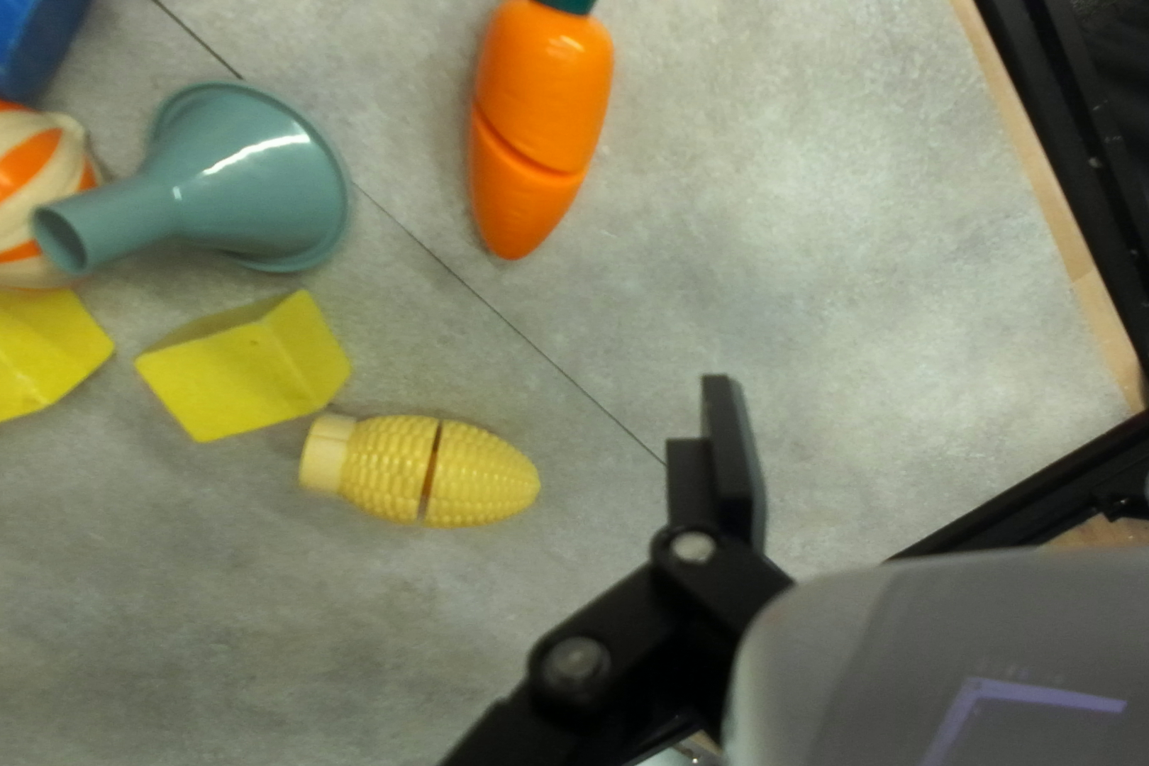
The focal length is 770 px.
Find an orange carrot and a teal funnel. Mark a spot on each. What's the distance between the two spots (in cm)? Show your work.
Orange carrot: pixel (547, 92), depth ≈ 18.7 cm
Teal funnel: pixel (264, 178), depth ≈ 20.0 cm
Gap across the image ≈ 7.8 cm
Depth gap = 20.0 − 18.7 = 1.3 cm
Straight-line distance = √(gap across the image² + depth gap²) = √(7.8² + 1.3²) = 7.9 cm
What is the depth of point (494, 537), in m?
0.312
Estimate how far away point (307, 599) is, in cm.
31.8
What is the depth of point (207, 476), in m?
0.276
